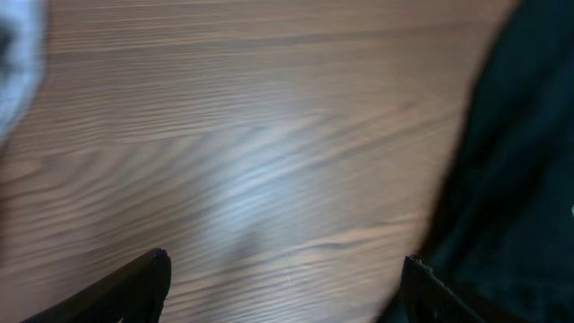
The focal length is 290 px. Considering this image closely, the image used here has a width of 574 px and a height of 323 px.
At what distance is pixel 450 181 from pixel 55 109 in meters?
0.398

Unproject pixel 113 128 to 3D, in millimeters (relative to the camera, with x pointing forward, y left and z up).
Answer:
(251, 152, 29)

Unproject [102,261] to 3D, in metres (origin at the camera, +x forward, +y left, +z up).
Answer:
(0.233, 0.150, -0.080)

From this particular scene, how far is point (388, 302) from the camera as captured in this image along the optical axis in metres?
0.290

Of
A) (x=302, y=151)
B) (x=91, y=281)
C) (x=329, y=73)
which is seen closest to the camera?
(x=91, y=281)

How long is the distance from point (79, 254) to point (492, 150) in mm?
439

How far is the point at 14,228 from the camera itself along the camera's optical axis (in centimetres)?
22.1

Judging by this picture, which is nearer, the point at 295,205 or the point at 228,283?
the point at 228,283

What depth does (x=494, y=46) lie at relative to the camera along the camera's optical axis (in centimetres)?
38.6

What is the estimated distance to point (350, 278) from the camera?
11.16 inches

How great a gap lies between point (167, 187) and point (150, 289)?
185 mm

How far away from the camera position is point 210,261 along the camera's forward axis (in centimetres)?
25.4

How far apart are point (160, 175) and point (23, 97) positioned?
0.401 ft

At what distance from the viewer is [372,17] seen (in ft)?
1.123

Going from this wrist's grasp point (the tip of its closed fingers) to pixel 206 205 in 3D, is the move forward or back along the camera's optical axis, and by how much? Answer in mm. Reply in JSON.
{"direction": "forward", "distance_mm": 165}

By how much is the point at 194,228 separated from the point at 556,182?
438 mm

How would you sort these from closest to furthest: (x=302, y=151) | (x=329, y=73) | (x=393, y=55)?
1. (x=302, y=151)
2. (x=329, y=73)
3. (x=393, y=55)

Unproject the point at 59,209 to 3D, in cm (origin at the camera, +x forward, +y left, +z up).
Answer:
(23.1, 18.3, -3.8)

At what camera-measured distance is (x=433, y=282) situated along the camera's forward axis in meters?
0.076

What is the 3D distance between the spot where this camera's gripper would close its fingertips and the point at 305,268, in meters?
0.191

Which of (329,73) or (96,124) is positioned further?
(329,73)

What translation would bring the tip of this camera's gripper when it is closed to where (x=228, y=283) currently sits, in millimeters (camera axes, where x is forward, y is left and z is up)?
(159, 52, -72)

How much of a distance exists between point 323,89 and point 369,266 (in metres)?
0.188

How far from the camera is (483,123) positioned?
353 millimetres

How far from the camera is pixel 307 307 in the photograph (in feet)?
0.881

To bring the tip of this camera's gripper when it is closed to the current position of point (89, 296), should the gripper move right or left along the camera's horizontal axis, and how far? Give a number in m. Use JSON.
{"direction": "left", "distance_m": 0.042}
